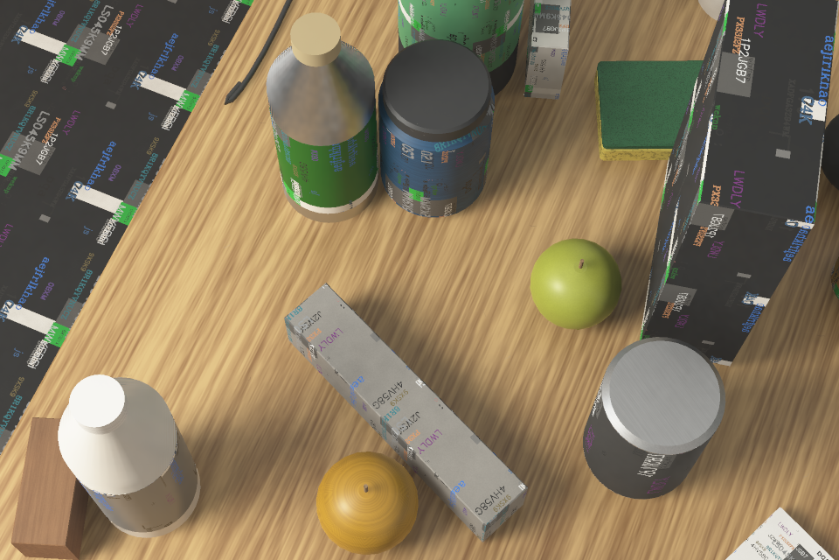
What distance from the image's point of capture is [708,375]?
2.849ft

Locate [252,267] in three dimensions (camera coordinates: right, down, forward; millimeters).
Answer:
(-117, -9, 1014)

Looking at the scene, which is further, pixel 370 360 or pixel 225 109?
pixel 225 109

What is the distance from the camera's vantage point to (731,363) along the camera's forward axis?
3.223 feet

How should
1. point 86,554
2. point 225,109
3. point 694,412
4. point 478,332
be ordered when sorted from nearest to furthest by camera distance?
point 694,412, point 86,554, point 478,332, point 225,109

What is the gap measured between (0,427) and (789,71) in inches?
50.20

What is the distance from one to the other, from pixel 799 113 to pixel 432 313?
0.994 feet

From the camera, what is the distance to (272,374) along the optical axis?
98.3 centimetres

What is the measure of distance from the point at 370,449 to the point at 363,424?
0.02m

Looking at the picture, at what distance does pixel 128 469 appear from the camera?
2.685 feet

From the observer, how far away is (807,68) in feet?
2.69

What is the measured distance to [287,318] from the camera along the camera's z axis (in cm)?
95.2

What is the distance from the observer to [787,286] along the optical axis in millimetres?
1012

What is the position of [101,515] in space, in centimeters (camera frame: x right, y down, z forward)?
(-20.6, 15.3, 94.3)

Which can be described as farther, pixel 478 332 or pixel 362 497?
pixel 478 332

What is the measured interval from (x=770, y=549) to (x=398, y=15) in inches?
17.31

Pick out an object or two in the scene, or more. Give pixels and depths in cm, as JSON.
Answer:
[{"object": "block", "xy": [49, 499], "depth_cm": 90.7}, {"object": "jar", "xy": [435, 128], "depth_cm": 91.9}]

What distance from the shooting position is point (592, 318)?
3.154 ft
